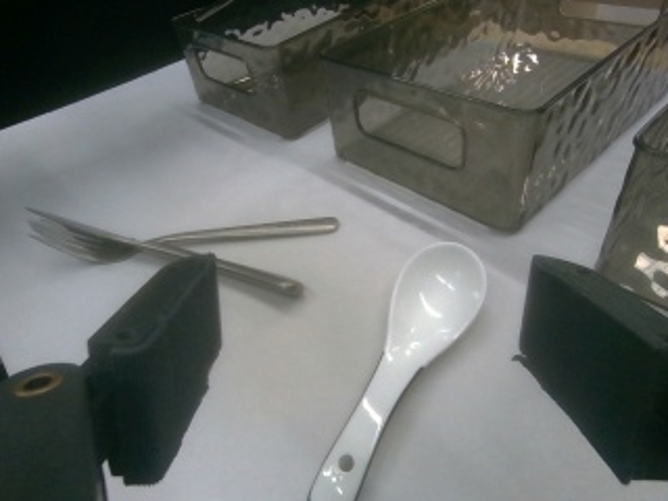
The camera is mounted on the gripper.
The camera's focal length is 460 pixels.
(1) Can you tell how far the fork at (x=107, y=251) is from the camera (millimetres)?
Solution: 292
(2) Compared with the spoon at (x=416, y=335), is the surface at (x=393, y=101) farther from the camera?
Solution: Yes
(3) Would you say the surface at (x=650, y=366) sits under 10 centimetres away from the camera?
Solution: Yes
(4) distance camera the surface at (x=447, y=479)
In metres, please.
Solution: 0.171
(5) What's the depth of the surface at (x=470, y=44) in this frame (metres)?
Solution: 0.403
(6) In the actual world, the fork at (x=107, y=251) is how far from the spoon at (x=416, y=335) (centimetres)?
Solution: 20.4
